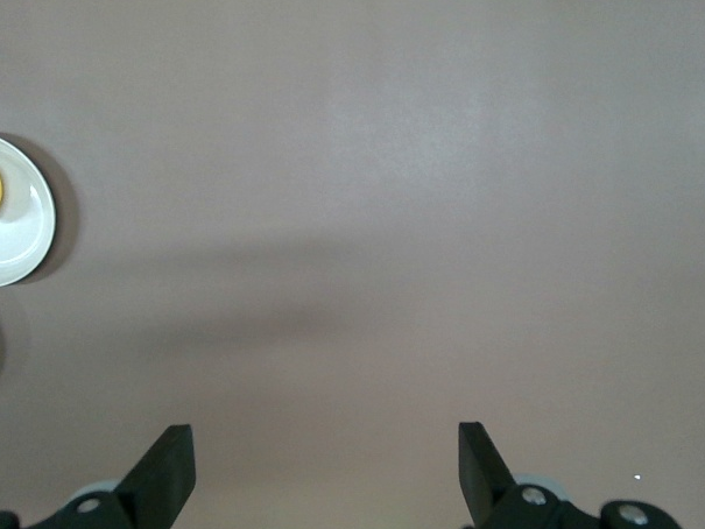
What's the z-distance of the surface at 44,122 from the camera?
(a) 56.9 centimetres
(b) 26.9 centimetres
(a)
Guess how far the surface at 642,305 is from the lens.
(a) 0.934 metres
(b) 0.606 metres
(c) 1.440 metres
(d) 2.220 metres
(b)
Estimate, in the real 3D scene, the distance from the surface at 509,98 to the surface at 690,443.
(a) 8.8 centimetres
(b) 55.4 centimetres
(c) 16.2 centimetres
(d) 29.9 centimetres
(b)
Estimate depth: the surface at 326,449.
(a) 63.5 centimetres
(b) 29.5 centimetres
(a)
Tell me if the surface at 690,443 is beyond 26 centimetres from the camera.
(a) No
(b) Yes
(b)
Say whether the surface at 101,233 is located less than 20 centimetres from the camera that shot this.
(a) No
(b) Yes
(a)
